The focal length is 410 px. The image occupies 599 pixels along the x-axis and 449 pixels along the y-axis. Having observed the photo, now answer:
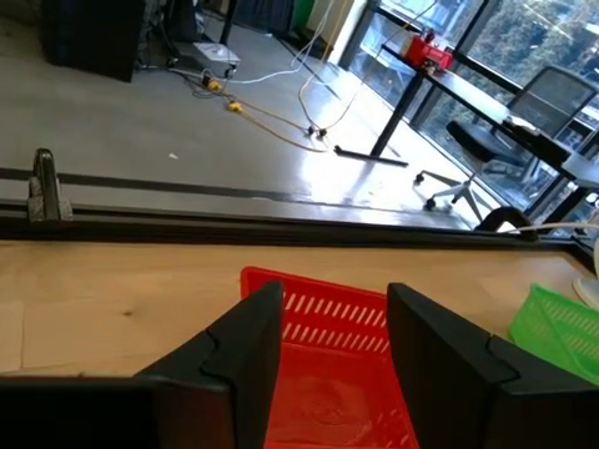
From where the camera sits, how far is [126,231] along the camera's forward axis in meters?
0.308

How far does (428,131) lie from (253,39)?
7.492 ft

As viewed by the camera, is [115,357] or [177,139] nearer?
[115,357]

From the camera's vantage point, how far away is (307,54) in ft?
16.419

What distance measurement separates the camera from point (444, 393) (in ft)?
0.234

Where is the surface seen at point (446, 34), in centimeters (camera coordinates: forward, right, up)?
(394.3, 142.7, 185.6)

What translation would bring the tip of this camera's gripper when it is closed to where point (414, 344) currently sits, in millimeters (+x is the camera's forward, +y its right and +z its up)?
(-25, 15, -5)

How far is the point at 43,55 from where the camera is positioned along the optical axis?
2.339 meters

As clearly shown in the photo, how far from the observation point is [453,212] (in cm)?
305.1

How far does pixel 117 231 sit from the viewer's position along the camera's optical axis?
11.99 inches

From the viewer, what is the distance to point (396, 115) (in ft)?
9.883

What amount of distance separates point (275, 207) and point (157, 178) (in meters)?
0.588

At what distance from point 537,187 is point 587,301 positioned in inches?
114.49

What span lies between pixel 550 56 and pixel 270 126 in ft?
7.909

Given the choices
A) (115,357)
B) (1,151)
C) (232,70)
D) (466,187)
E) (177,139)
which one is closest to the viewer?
(115,357)

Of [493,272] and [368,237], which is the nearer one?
[368,237]

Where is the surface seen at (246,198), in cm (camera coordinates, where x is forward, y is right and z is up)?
(204.3, -26.9, 12.9)

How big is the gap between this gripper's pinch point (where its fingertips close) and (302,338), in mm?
194

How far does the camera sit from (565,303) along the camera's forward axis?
1.340 ft

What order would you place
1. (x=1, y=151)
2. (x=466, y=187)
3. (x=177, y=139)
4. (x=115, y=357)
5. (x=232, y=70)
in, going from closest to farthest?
(x=115, y=357)
(x=1, y=151)
(x=177, y=139)
(x=466, y=187)
(x=232, y=70)

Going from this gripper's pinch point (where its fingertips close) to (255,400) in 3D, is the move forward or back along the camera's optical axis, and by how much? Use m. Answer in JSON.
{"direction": "back", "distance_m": 0.037}

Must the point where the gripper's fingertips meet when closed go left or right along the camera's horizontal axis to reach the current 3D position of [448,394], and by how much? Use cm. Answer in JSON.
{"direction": "right", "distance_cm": 1.7}

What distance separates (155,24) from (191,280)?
3221mm

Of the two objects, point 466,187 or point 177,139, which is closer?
point 177,139

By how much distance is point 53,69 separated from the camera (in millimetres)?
2270

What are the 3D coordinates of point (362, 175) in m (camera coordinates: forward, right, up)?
(2.875, 0.445, 0.349)

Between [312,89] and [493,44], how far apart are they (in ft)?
5.556
